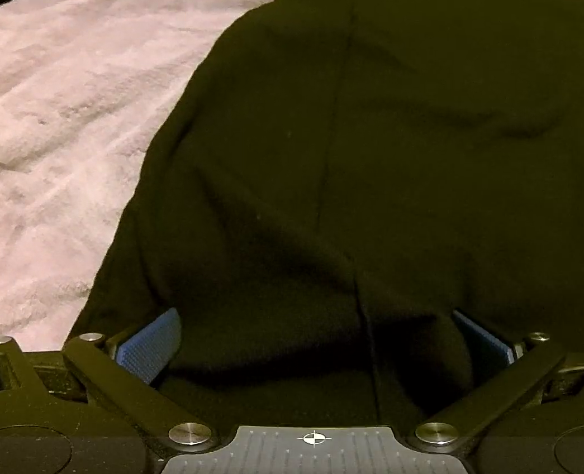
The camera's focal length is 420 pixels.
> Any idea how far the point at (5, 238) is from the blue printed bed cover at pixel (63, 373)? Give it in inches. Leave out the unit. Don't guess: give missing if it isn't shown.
missing
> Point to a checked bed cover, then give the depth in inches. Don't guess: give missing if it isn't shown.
missing
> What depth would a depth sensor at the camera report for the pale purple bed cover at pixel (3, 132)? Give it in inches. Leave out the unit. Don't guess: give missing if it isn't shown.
7.2
